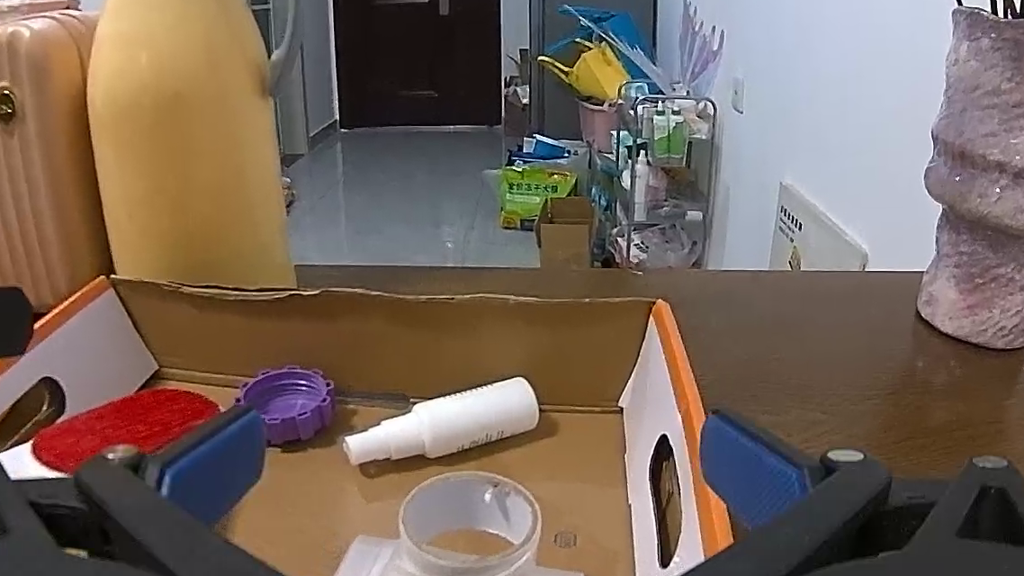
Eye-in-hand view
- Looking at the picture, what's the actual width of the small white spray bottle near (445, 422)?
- 2.8 cm
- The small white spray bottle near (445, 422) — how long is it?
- 9.8 cm
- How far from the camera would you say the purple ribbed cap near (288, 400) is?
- 33.7 cm
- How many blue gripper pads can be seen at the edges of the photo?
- There are two blue gripper pads.
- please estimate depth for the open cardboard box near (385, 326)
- 35.3 cm
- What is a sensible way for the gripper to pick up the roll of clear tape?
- Grip it gently by its sides.
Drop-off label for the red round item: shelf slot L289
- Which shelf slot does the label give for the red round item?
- Shelf slot L289
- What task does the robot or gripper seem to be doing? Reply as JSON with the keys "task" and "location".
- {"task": "picking up or sorting small items", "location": "open box on a table"}
